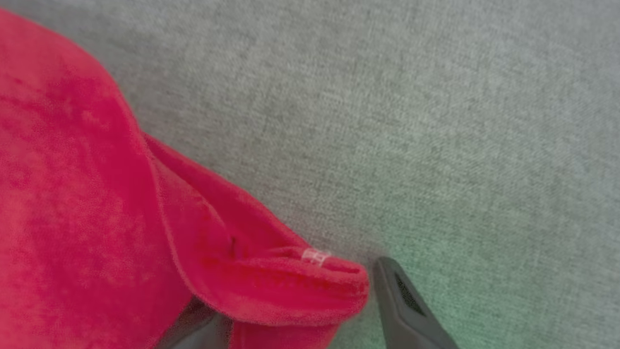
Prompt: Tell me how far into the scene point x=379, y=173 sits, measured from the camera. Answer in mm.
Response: 114 mm

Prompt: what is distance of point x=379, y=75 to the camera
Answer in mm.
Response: 119 mm

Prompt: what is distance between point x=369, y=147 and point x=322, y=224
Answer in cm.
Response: 2.9 cm

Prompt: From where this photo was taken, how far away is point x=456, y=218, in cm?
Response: 11.3 cm

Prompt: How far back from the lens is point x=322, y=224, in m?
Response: 0.109 m

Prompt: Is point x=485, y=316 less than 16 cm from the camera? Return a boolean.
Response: true

